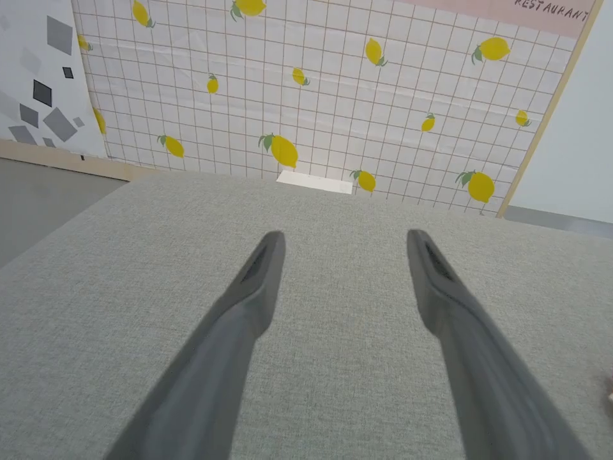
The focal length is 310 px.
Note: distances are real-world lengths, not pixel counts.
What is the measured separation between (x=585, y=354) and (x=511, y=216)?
1.021 m

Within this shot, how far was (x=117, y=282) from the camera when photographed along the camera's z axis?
0.271 metres

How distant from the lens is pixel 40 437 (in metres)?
0.177

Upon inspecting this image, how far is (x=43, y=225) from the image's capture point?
0.893m

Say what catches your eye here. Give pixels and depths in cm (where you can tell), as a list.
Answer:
- flat white slab (314,182)
- desk (340,383): 20.5 cm

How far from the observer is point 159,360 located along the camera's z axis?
0.214m

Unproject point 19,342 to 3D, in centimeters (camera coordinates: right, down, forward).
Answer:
(-19.7, 7.7, 22.3)

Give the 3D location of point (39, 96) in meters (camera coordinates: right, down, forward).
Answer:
(-0.804, -0.403, 0.954)

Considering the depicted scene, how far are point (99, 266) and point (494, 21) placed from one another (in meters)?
0.876

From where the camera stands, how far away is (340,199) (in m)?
0.406

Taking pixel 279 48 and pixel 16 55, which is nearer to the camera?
pixel 279 48

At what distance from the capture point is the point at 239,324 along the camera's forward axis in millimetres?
78

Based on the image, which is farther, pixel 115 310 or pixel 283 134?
pixel 283 134

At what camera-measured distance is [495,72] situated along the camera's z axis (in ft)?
2.324

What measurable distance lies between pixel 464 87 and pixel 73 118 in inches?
44.75

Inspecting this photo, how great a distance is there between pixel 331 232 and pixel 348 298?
9.6 cm

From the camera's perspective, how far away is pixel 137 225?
1.120 ft

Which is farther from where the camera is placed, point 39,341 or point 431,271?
point 39,341
